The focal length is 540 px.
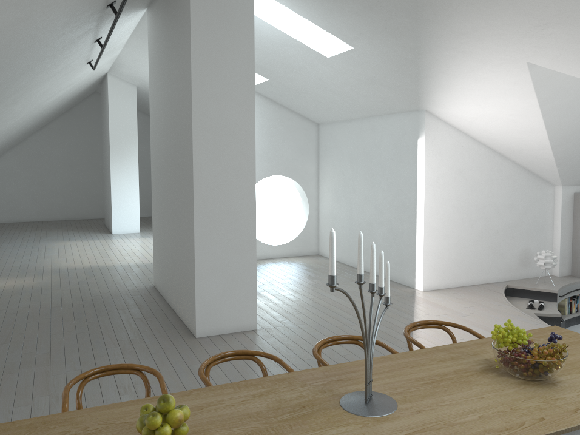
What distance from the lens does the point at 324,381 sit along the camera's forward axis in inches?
109

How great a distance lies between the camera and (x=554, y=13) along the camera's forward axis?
170 inches

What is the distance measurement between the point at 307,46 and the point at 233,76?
1617 millimetres

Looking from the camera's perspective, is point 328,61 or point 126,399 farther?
point 328,61

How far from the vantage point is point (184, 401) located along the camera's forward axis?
2538mm

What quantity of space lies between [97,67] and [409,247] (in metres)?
7.37

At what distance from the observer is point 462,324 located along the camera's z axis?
631cm

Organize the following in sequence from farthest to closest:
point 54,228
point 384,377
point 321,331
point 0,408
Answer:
1. point 54,228
2. point 321,331
3. point 0,408
4. point 384,377

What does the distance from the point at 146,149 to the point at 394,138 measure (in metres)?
11.8

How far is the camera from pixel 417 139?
7.78 meters

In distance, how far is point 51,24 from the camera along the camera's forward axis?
491 cm

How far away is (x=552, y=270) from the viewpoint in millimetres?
8900

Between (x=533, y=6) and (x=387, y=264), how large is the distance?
9.68 feet

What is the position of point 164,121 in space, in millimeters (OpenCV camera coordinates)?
(-1633, -1250, 6969)

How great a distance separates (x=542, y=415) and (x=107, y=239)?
1196cm

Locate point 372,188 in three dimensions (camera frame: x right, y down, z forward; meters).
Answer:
(1.37, -0.48, 8.96)

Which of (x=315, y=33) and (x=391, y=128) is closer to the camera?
(x=315, y=33)

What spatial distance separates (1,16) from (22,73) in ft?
9.04

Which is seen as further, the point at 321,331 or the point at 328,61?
the point at 328,61

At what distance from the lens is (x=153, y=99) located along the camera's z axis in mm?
7639

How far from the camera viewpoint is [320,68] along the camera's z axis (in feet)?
24.7

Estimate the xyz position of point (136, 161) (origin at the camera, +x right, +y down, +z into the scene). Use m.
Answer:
(-4.04, -1.47, 14.05)

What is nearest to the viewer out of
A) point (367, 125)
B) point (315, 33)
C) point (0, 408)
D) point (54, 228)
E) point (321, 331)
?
point (0, 408)
